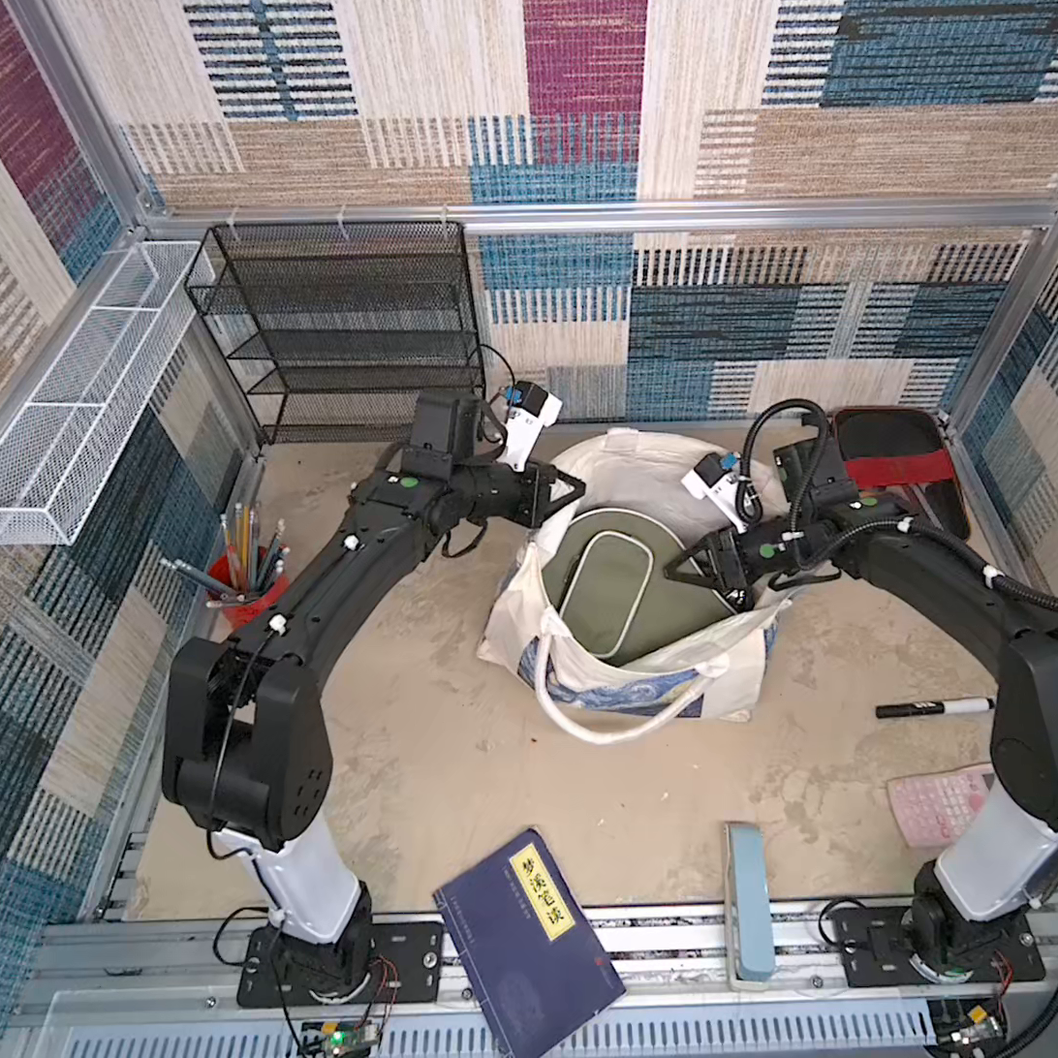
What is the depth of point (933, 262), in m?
1.05
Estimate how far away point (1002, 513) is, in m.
1.16
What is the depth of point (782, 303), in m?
1.10
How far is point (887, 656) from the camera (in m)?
0.97
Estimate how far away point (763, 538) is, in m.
0.78
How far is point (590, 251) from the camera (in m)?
1.02
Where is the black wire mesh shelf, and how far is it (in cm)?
(369, 320), 111.7 cm
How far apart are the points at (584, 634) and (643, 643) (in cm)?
6.8
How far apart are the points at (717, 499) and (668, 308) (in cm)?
41.5
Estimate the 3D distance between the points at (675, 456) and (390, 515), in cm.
37.7
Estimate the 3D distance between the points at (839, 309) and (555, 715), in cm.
74.1
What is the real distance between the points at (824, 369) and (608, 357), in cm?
35.6
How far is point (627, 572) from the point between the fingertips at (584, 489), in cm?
10.6
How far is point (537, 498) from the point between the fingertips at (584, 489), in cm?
10.8
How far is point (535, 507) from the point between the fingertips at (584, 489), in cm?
10.9
